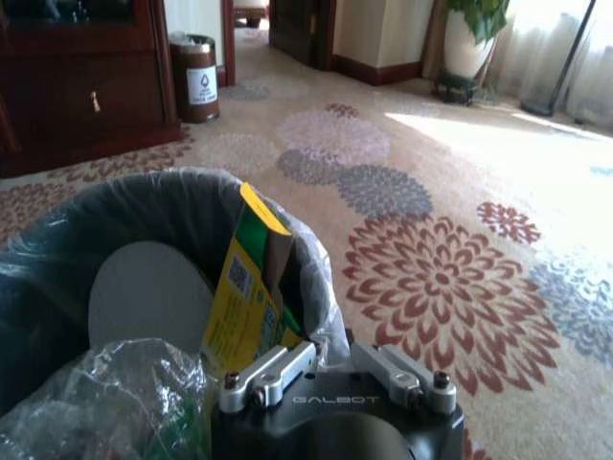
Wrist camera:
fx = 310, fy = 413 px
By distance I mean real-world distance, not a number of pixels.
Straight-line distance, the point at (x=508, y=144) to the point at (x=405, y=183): 0.85 meters.
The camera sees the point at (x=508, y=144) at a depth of 1.70 meters.
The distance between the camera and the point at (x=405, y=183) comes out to 1.26 meters.
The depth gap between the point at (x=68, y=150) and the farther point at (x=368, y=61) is 1.18 meters.
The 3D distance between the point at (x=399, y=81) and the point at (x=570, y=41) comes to 1.14 meters.
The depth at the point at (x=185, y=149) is 1.31 meters.
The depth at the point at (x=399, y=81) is 2.46 meters.
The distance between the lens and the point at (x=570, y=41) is 2.16 meters.
